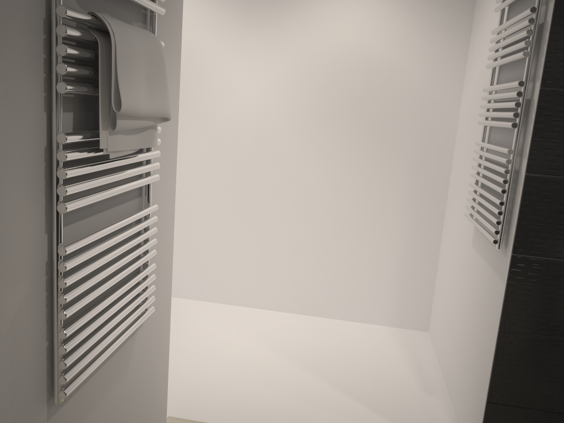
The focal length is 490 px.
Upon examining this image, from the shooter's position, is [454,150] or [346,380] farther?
[454,150]

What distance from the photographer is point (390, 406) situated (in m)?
2.20

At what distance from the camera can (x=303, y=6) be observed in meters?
2.78

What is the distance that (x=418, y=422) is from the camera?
2.10 m

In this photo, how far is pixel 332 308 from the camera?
305 cm

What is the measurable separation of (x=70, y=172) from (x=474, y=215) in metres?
1.61

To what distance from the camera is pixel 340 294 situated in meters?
3.03

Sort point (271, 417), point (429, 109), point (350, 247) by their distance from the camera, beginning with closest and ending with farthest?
point (271, 417) → point (429, 109) → point (350, 247)

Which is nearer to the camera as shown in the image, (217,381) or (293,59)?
(217,381)

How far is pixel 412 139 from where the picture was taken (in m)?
2.81

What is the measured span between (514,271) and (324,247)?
142 centimetres

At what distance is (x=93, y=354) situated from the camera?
114cm

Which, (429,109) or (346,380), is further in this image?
(429,109)

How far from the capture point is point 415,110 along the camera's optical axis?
2780 millimetres

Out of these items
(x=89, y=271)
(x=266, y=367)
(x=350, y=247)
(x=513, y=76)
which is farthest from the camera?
(x=350, y=247)

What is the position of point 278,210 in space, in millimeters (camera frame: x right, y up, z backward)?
(-19, -93, -2998)

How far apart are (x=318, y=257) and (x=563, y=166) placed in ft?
5.40

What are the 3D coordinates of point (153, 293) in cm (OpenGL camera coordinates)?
(-42, -32, -160)

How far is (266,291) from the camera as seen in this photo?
10.2 ft

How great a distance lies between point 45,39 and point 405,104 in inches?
86.6

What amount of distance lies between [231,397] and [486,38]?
204cm

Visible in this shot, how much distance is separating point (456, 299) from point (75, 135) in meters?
1.98

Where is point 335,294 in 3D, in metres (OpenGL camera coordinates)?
(0.33, -0.62, -3.04)
